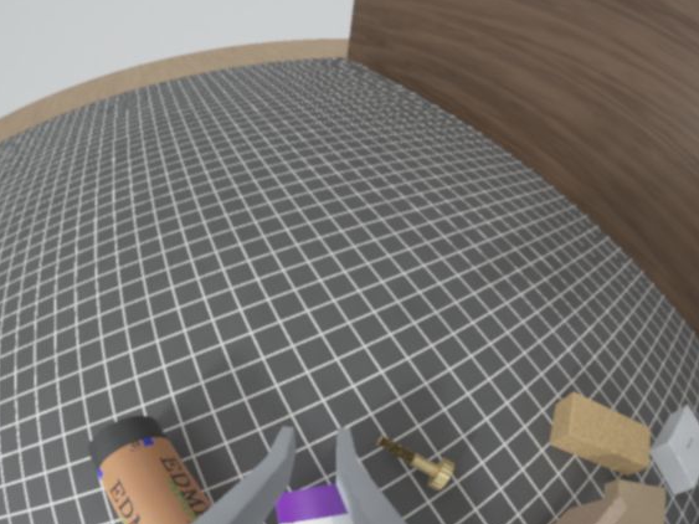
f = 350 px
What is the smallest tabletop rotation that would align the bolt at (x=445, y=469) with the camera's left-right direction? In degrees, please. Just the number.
32
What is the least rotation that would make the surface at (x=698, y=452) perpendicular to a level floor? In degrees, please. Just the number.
90
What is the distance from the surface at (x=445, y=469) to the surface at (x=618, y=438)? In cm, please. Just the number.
14.1
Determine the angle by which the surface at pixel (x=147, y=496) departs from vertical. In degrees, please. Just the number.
83
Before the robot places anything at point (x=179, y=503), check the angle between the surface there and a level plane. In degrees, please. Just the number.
37
